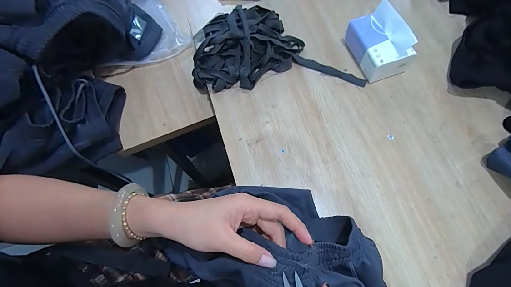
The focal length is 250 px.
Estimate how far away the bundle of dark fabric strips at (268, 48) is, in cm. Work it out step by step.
Edges: (196, 88), (367, 81)
Real size ~ 34.3 cm
Size in the image = sqrt((367 - 196)**2 + (88 - 81)**2) = 171 px
Depth = focal length * real size / size in the image = 250 * 34.3 / 171 = 50.1 cm
